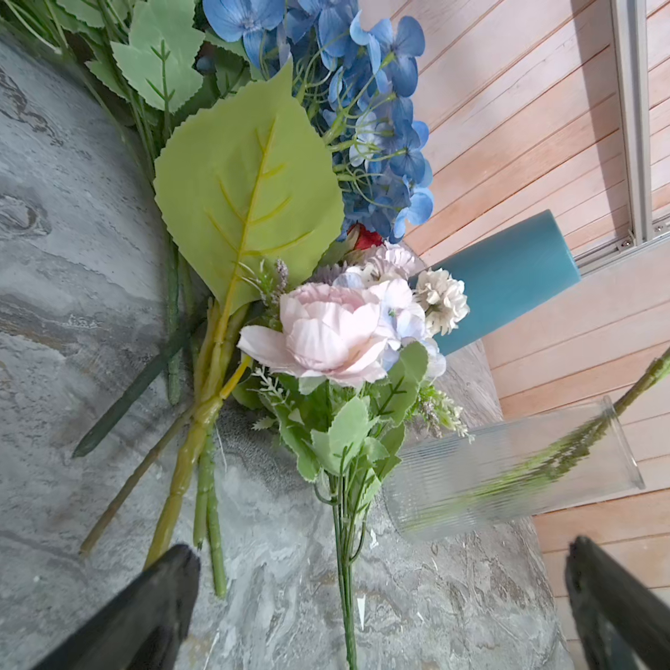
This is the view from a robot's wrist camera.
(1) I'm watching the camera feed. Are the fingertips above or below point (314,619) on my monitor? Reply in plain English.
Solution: In the photo, the fingertips are above point (314,619).
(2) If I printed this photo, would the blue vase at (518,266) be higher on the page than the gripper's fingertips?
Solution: Yes.
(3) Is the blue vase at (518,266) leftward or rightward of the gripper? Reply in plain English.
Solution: To grasp the blue vase at (518,266), the jaws have to slide right.
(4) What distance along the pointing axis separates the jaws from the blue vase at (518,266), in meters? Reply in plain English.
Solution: Only counting the approach direction, the blue vase at (518,266) is forward of the fingertip plane by 0.280 meters.
